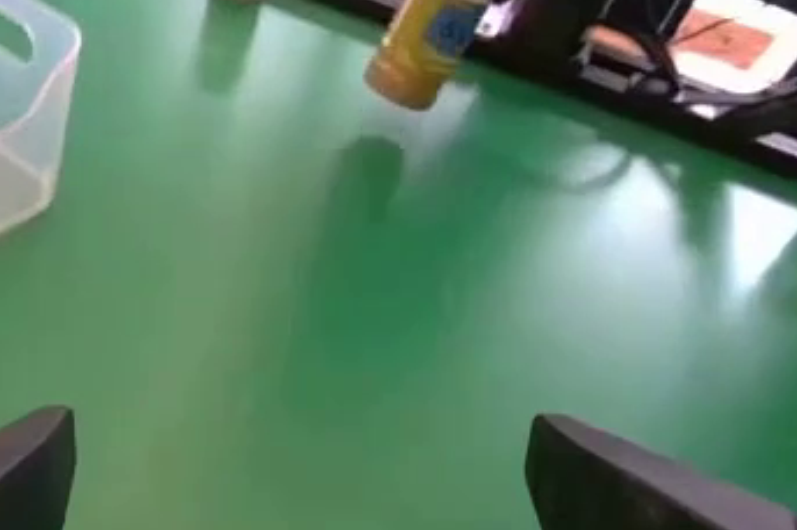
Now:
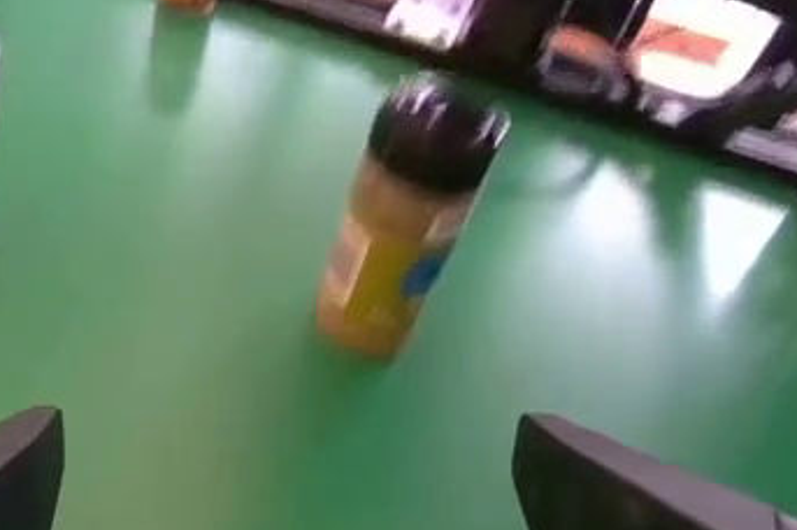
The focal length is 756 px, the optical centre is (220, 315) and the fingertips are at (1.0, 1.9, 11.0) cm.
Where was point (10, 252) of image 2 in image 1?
[78, 219]
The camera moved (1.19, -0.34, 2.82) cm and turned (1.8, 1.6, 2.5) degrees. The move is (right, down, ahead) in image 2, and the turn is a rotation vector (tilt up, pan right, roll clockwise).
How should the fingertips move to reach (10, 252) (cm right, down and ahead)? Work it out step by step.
In image 1: (78, 219)
Lens distortion: small
Corrected for the turn = (78, 219) rotated by (-1.8, -1.6, -2.5) degrees = (53, 249)
Parallax in x = 53 - 10 = 43 px
Pixels from centre = 53 - 220 = -167 px
Depth = (focal length * move right - pixels from centre * move ahead) / parallax = (756 * 1.19 - (-167) * 2.82) / 43 = (899.64 - (-470.94)) / 43 = 1370.58 / 43 = 31.9 cm
Right of the camera = (x - centre x) * depth / focal length = (10 - 220) * 31.9 / 756 = -8.9 cm
Down from the camera = (y - centre y) * depth / focal length = (252 - 315) * 31.9 / 756 = -2.7 cm
From the fingertips = (right, down, depth) - fingertips = (-8.9, -2.7, 31.9) - (1.0, 1.9, 11.0) = (-9.9, -4.6, 20.9) cm
Is that point where the fingertips would close? no
